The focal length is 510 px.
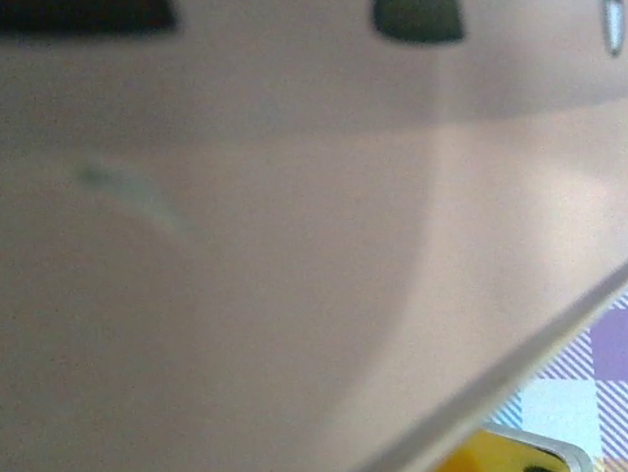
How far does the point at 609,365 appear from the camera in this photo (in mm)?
629

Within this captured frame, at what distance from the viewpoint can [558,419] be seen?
2.079 ft

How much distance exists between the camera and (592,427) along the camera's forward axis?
620 millimetres

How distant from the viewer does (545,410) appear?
2.101 ft
